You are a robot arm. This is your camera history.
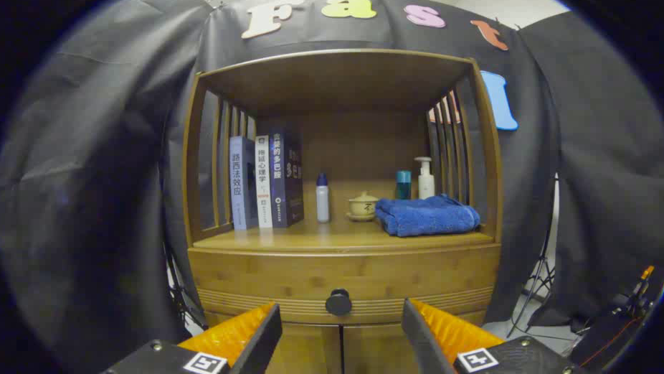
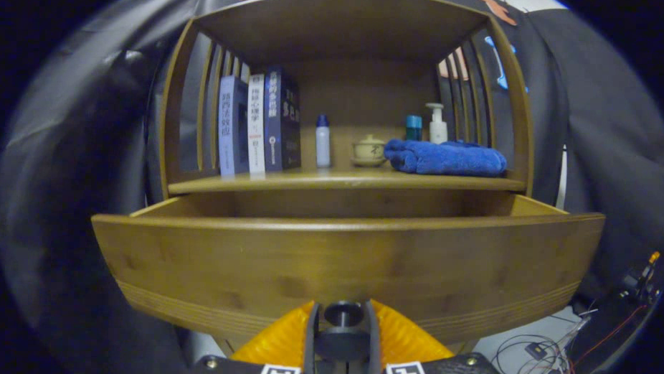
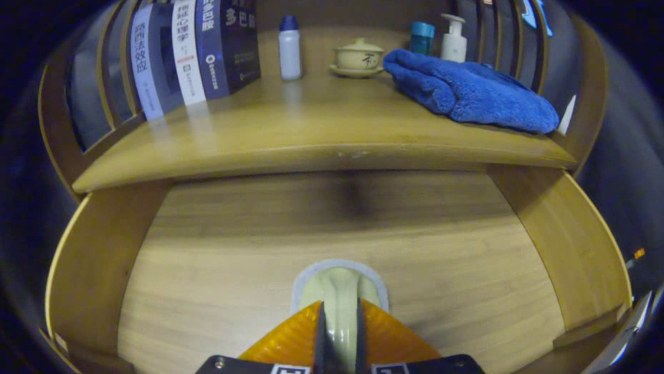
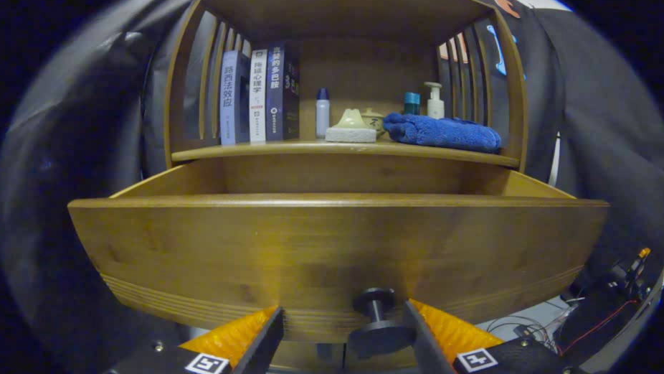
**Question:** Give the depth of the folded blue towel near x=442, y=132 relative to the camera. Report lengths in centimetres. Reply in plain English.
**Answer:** 32.0 cm.

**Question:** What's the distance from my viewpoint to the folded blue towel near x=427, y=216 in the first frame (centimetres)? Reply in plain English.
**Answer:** 37.2 cm from the camera.

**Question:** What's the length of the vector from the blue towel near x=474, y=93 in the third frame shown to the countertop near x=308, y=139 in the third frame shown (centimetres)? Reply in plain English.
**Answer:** I'd say 14.4 cm.

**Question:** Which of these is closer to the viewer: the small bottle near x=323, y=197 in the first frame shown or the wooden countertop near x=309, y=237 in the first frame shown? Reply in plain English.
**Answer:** That's the wooden countertop.

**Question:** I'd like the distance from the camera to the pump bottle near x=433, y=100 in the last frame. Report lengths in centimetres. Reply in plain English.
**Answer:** Depth: 52.2 cm.

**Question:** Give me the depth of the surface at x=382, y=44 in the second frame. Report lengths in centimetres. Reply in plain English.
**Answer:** Roughly 49.1 cm from the viewpoint.

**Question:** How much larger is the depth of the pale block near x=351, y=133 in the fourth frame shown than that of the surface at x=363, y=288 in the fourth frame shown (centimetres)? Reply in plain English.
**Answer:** It's 19.3 cm deeper.

